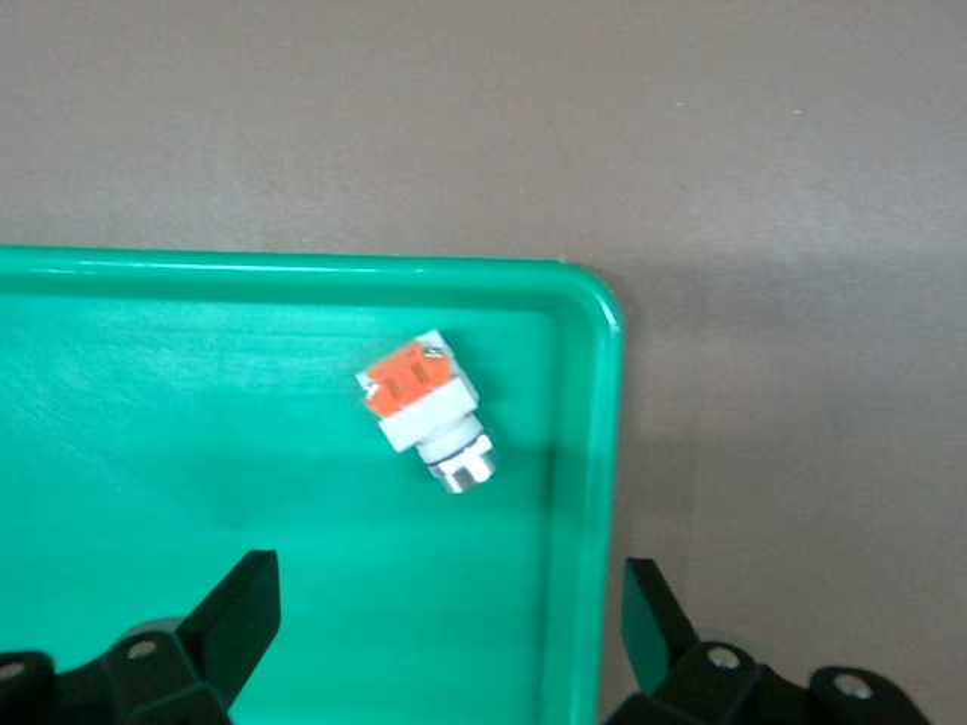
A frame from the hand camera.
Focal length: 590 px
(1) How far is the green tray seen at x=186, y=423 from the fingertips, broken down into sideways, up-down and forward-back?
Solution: 123 mm to the left; 30 mm up; 97 mm forward
